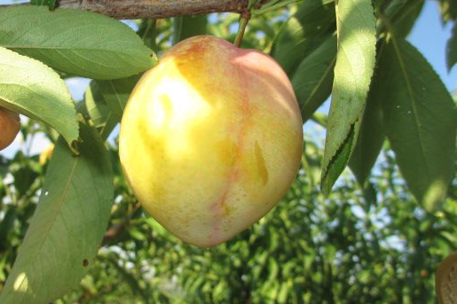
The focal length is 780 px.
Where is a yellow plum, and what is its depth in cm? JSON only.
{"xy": [211, 138], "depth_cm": 22.4}
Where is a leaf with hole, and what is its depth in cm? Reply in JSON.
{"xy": [61, 229], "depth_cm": 26.1}
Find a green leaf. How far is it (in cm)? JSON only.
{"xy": [350, 76], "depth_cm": 21.5}
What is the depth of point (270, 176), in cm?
23.0
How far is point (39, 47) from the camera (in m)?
0.24
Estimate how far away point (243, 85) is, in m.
0.23
